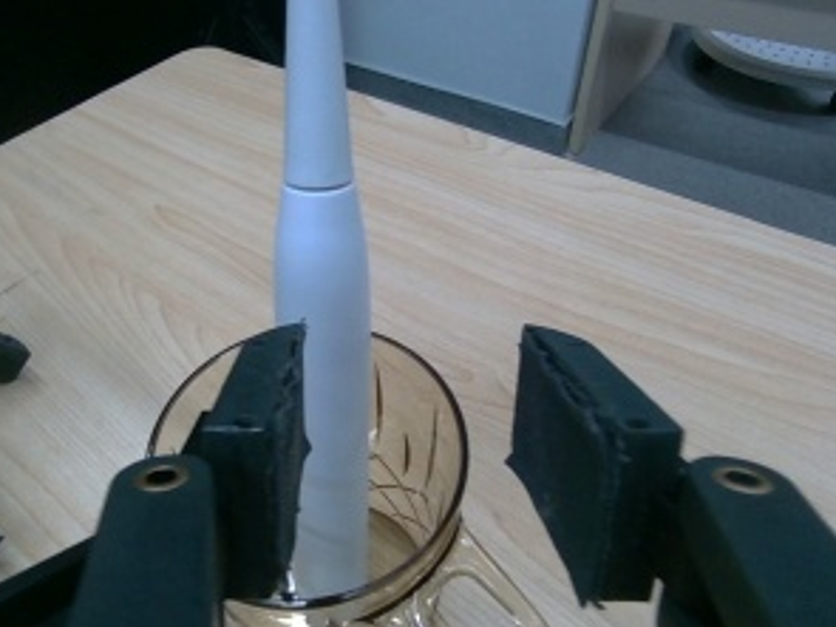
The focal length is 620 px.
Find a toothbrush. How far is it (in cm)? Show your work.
Pixel: (324, 293)
Edge pixels: (276, 296), (369, 296)
Apparent size = 369 - 276 = 93 px
Physical size ≈ 2.2 cm
Distance = focal length · physical size / apparent size = 620 · 2.2 / 93 = 14.7 cm
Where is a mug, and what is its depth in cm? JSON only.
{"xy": [426, 560], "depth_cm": 13.2}
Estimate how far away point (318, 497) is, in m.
0.17
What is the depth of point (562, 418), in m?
0.08
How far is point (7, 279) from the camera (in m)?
0.35
